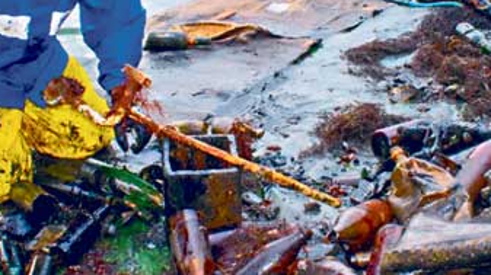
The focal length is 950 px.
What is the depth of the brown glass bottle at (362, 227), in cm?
376.6
